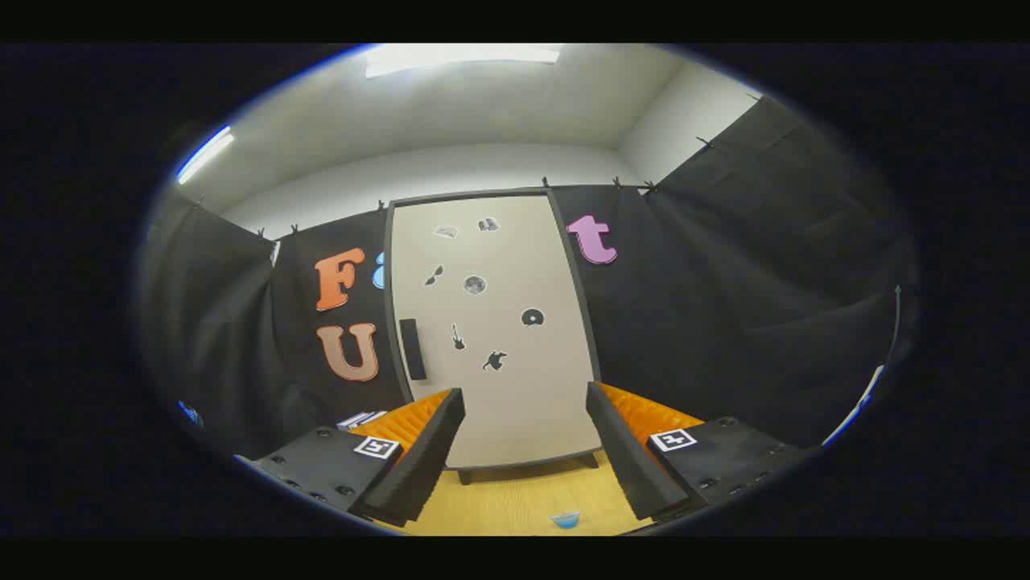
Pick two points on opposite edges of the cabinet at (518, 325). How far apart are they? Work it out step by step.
Physical size ≈ 37.5 cm
Opposite edges: (397, 341), (586, 317)
Apparent size = √((586 − 397)² + (341 − 317)²) = 191 px
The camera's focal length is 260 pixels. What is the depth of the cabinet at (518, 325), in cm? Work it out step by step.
Distance from the camera = focal length × physical size / apparent size = 260 × 37.5 / 191 = 51.0 cm
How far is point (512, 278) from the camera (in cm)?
52.9
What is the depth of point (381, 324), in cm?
91.4
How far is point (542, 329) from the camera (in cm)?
51.0
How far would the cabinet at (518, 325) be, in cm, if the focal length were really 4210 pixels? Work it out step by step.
Distance from the camera = focal length × physical size / apparent size = 4210 × 37.5 / 191 = 826.6 cm
